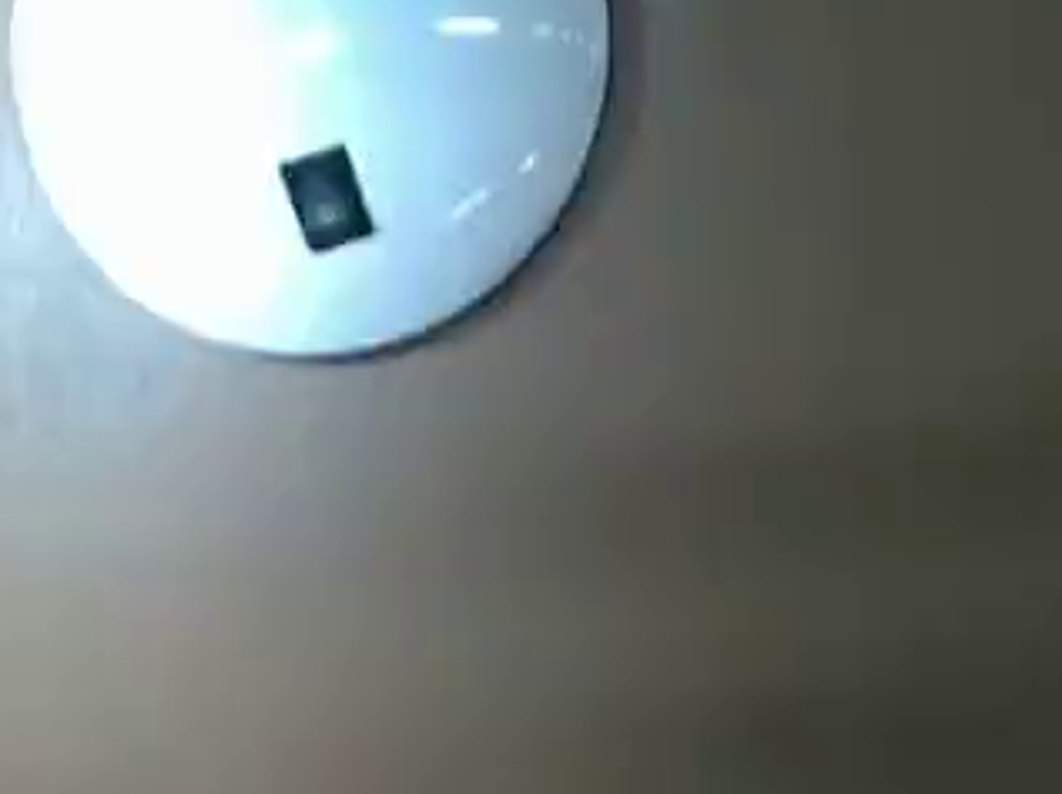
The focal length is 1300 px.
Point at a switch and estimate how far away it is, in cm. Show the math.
Location: (329, 202)
Edge pixels: (311, 156), (342, 241)
Size in the image = √((342 - 311)² + (241 - 156)²) = 90 px
Physical size ≈ 1.9 cm
Distance = focal length · physical size / size in the image = 1300 · 1.9 / 90 = 27.4 cm
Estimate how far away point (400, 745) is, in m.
0.333
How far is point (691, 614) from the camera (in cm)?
31.8
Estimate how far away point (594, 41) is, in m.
0.291
